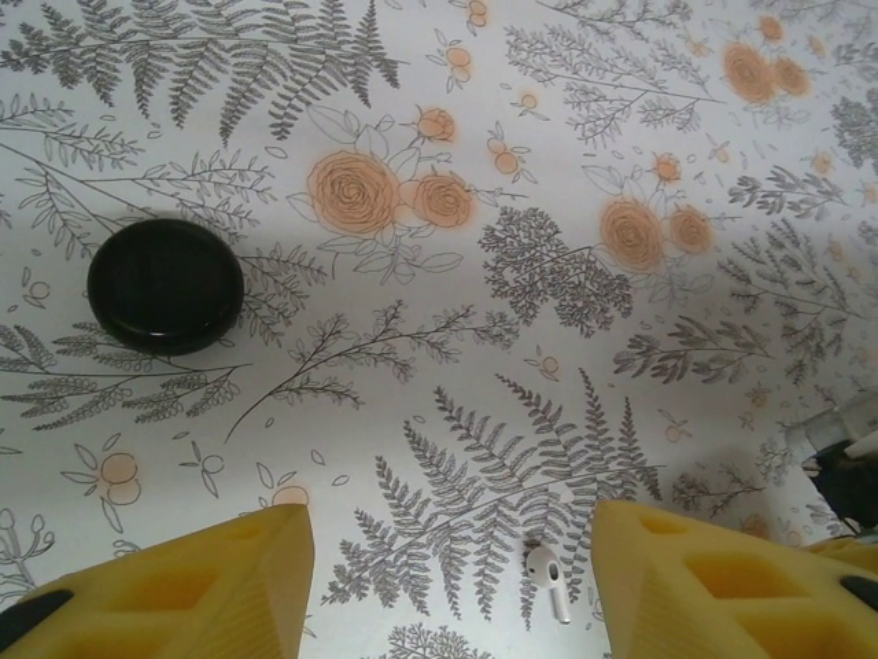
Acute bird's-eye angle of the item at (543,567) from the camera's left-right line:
55°
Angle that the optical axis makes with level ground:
66°
